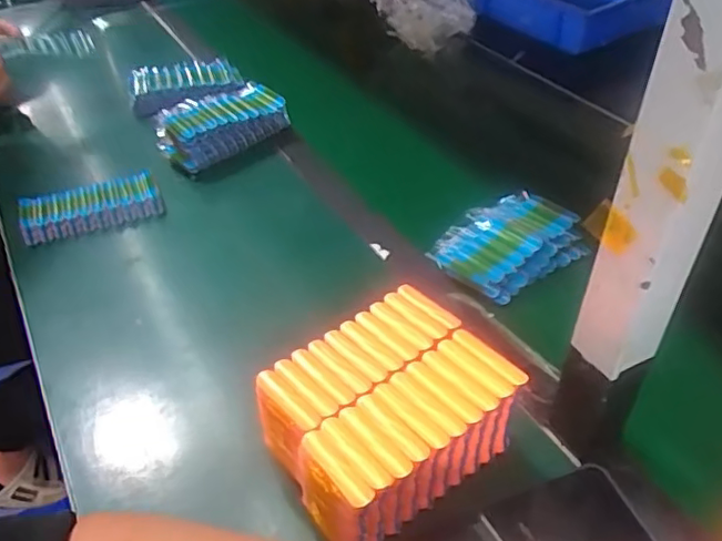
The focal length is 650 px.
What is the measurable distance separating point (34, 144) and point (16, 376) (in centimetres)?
37.0

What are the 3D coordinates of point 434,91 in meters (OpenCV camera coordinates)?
(0.134, -0.328, 1.198)

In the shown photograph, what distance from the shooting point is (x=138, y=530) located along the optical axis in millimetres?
370

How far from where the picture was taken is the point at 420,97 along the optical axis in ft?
3.950

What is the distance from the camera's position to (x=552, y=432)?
529 mm

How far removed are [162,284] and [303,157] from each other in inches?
10.11

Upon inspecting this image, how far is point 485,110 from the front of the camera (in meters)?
1.188

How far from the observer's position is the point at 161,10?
44.04 inches

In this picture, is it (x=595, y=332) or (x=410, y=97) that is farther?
(x=410, y=97)

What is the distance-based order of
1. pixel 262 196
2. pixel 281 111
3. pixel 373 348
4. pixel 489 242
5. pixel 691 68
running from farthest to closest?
1. pixel 281 111
2. pixel 262 196
3. pixel 489 242
4. pixel 373 348
5. pixel 691 68

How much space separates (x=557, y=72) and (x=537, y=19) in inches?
3.73

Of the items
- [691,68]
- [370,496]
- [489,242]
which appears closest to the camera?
[691,68]

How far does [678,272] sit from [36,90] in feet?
3.158

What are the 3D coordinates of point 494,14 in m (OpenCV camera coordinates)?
(0.229, -0.440, 1.125)

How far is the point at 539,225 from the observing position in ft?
2.316

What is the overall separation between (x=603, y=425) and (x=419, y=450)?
177mm

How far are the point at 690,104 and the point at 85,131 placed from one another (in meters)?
0.924

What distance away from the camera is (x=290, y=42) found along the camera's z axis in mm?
1165

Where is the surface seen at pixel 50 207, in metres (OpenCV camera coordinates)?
(-0.356, -0.072, 0.749)

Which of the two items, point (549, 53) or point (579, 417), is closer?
point (579, 417)

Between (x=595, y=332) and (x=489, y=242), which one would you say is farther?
(x=489, y=242)

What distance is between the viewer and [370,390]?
0.461m

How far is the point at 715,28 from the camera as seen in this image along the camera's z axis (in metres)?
0.304
